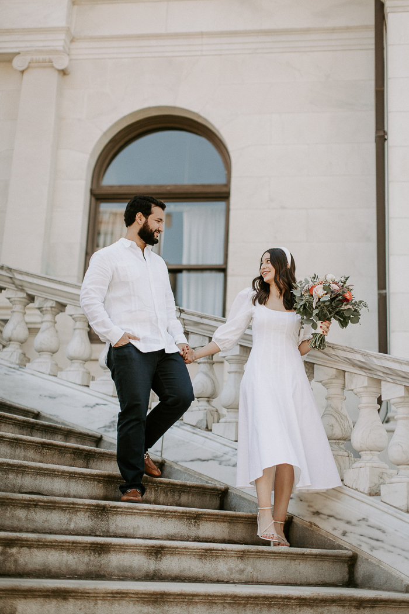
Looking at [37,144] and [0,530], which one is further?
[37,144]

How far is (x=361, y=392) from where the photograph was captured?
400 cm

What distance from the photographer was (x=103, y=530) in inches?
124

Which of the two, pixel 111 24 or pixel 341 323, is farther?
pixel 111 24

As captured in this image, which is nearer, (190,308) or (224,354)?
(224,354)

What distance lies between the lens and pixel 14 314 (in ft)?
17.4

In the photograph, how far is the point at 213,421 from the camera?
467 centimetres

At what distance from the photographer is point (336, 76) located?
7730 millimetres

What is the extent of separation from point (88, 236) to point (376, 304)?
369 centimetres

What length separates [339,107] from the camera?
301 inches

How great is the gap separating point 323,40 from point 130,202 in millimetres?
5115

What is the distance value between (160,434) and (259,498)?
0.71 metres

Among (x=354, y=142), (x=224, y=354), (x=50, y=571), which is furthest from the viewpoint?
(x=354, y=142)

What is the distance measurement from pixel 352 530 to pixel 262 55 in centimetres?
622

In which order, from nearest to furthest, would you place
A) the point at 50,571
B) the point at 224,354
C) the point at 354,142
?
the point at 50,571 → the point at 224,354 → the point at 354,142

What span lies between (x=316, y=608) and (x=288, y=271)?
6.63 feet

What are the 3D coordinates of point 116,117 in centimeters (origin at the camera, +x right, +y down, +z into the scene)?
(-115, -246, 813)

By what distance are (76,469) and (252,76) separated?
599cm

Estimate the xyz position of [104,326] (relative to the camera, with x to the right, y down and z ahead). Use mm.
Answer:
(-571, 111, 3553)

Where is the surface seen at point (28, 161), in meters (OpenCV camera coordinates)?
(-2.23, -1.85, 7.91)

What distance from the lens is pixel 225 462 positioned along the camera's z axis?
4.27 m

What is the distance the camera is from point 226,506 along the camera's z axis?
408 cm

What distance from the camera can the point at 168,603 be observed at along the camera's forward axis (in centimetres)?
259
